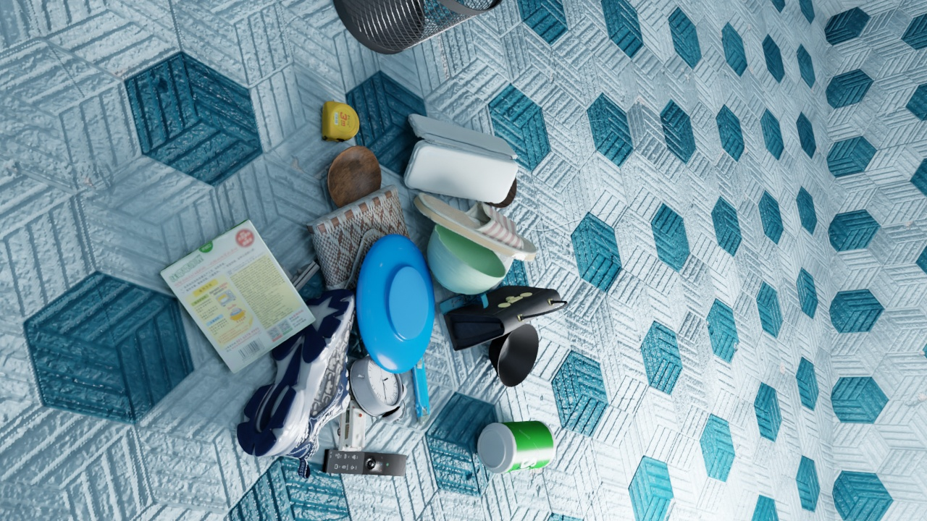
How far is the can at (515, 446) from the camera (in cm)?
121.5
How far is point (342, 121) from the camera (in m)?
1.06
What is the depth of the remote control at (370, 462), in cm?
103.4
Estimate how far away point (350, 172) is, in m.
1.06
